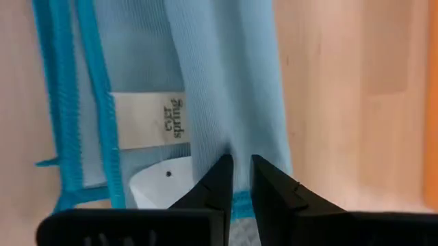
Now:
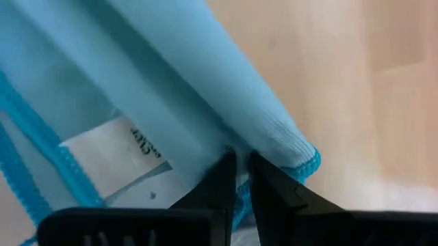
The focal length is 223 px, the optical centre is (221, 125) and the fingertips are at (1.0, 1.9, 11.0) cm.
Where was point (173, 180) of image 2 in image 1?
[187, 167]
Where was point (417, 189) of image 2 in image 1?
[385, 195]
